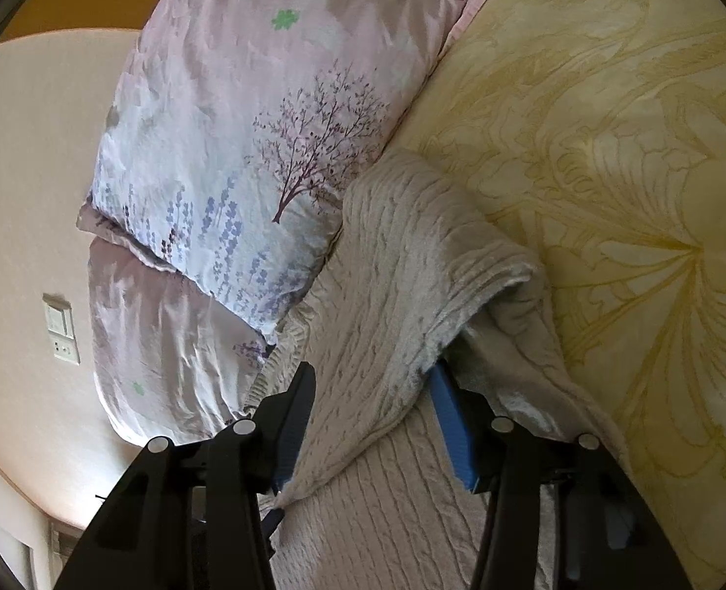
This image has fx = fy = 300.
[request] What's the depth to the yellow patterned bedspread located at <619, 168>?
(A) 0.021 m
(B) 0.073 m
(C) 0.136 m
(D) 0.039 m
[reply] (B)
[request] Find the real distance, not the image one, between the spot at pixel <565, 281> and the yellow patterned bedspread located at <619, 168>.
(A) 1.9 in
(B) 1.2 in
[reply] (A)
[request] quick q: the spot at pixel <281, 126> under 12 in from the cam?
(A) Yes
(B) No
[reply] (A)
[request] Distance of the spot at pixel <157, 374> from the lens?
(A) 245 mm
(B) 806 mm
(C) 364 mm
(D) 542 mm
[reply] (C)
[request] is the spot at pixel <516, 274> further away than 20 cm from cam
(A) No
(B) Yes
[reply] (A)
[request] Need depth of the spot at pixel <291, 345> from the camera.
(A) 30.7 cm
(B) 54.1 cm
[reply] (A)
